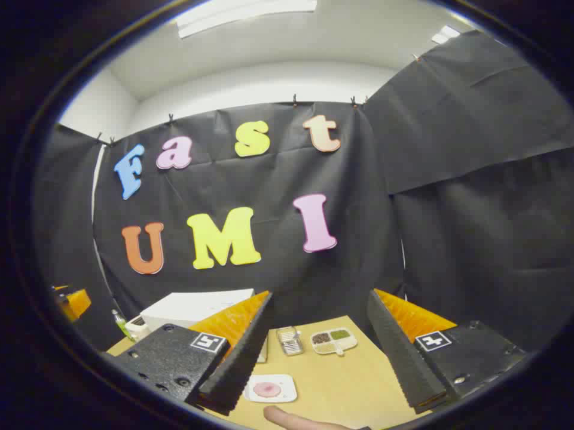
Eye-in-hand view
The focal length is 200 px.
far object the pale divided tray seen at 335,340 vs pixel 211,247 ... pixel 211,247
